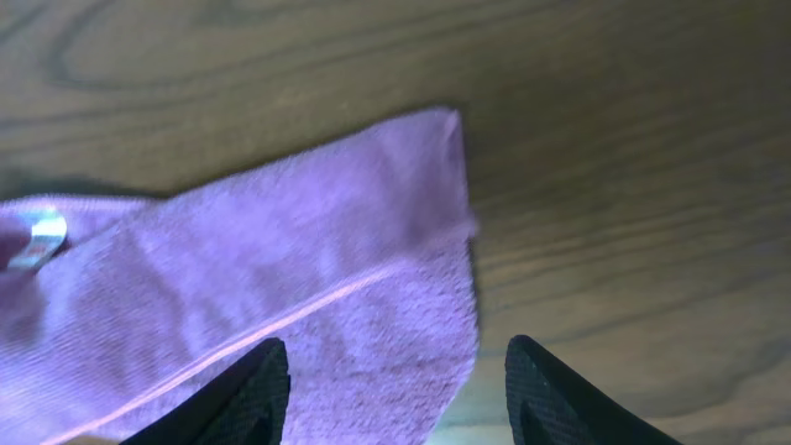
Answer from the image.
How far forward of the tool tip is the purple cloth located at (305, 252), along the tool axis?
Still 93 millimeters.
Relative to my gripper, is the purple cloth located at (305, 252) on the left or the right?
Left, no doubt.
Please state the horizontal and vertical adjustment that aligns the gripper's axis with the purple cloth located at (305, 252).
Go 41 millimeters to the left and 21 millimeters down.
